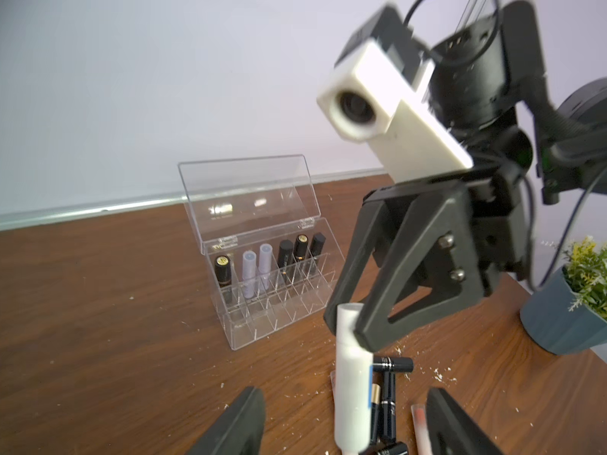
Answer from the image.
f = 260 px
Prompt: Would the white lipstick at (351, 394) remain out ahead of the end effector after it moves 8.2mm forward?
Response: yes

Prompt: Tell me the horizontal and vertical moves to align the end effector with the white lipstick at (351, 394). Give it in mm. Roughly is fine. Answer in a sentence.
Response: Correction is 4mm right and 27mm down.

